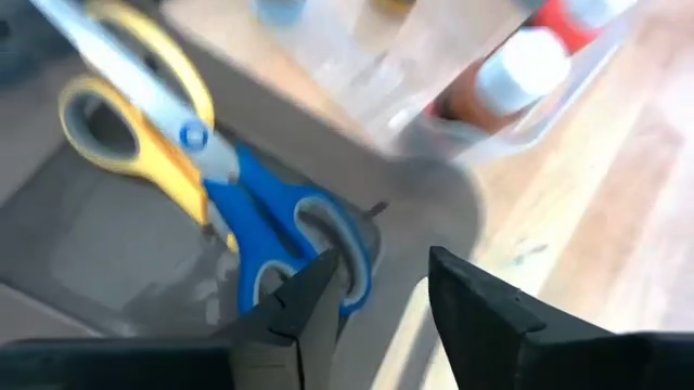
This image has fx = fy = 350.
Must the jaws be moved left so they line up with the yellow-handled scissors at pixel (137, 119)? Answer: Yes
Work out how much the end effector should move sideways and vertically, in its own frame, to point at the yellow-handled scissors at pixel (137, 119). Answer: It's 10.2 centimetres left and 3.6 centimetres up.
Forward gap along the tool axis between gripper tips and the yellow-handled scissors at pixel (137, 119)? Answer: 5.6 centimetres in the pointing direction.
